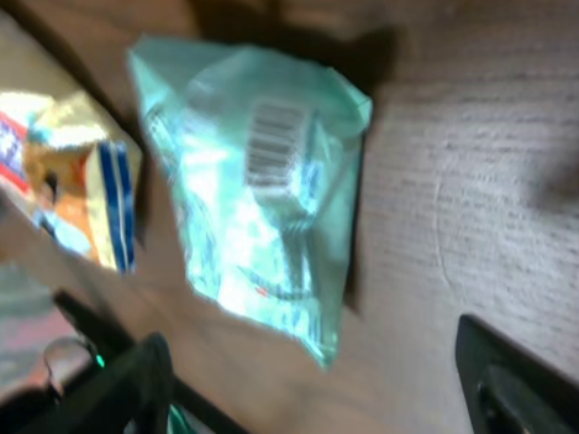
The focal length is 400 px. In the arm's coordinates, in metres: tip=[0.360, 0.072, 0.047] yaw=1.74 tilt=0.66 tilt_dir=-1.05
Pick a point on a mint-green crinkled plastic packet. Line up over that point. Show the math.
Mint-green crinkled plastic packet: at (262, 200)
Where the gripper would land: (406, 230)
Offset right in the picture ≈ -0.032 m
Offset up in the picture ≈ 0.018 m
Picture right, in the arm's axes = (cos(yaw), sin(yaw)) = (cos(1.74), sin(1.74)) = (-0.168, 0.986)
Picture up, in the arm's axes = (-sin(yaw), cos(yaw)) = (-0.986, -0.168)
Move = offset right × picture right + offset up × picture up = -0.032 × (-0.168, 0.986) + 0.018 × (-0.986, -0.168) = (-0.012, -0.035) m
Target = tip + move = (0.360, 0.072) + (-0.012, -0.035) = (0.348, 0.037) m
Length of the move = √((-0.012)² + (-0.035)²) = 0.037 m
Lined up to begin with (within 0.02 m)? 0.037 ≥ 0.02, so no
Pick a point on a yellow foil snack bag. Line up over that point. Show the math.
Yellow foil snack bag: at (72, 174)
Where the gripper would land: (406, 230)
Offset right in the picture ≈ -0.166 m
Offset up in the picture ≈ -0.023 m, ignoring height (the point only appears above the landing spot because of the viewpoint)
Picture right, in the arm's axes = (cos(yaw), sin(yaw)) = (cos(1.74), sin(1.74)) = (-0.168, 0.986)
Picture up, in the arm's axes = (-sin(yaw), cos(yaw)) = (-0.986, -0.168)
Move = offset right × picture right + offset up × picture up = -0.166 × (-0.168, 0.986) + (-0.023) × (-0.986, -0.168) = (0.051, -0.160) m
Target = tip + move = (0.360, 0.072) + (0.051, -0.160) = (0.411, -0.088) m
Length of the move = √(0.051² + (-0.160)²) = 0.168 m
Lined up to begin with (within 0.02 m)? 0.168 ≥ 0.02, so no
